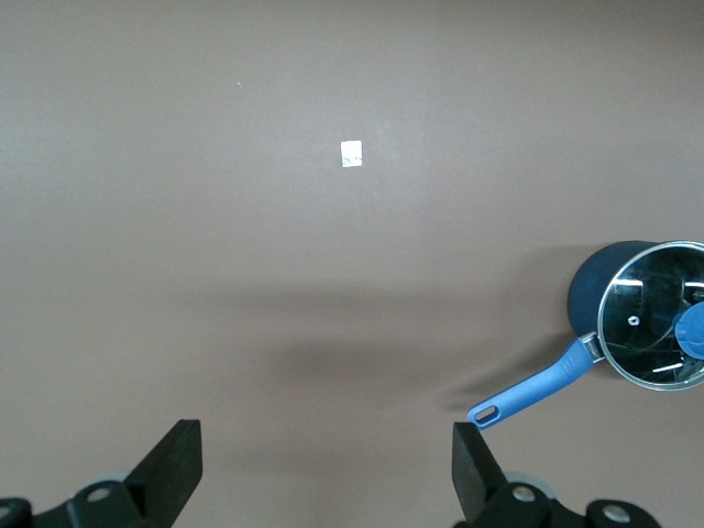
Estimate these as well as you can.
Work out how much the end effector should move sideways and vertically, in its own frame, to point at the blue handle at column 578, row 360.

Right: 26.1 cm and down: 6.8 cm

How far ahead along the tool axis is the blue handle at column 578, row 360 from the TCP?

30.9 cm

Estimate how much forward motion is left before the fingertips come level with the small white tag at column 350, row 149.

38.0 cm

